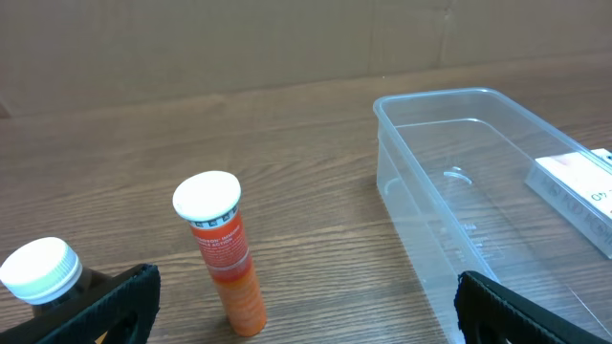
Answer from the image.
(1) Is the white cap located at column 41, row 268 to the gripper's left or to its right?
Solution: left
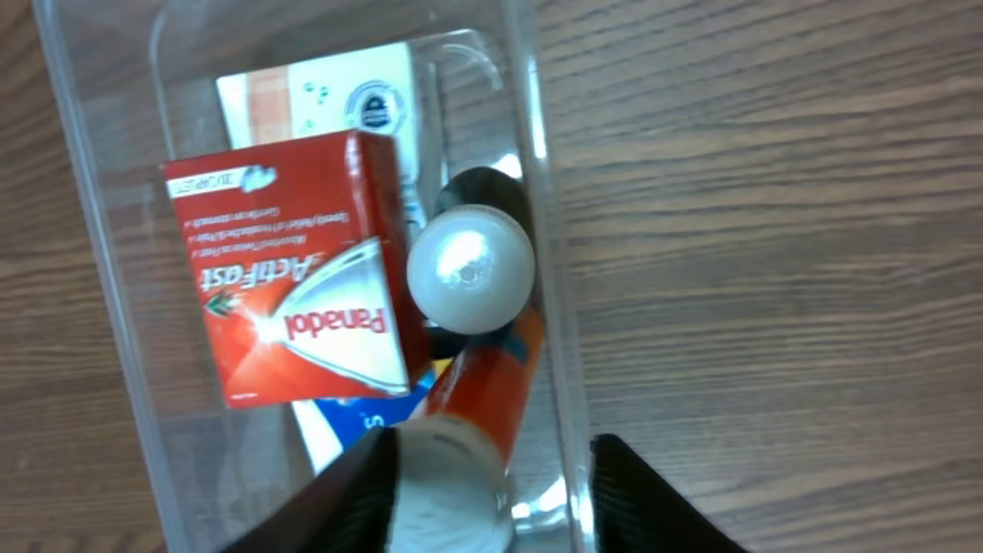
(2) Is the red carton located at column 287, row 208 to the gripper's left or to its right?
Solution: left
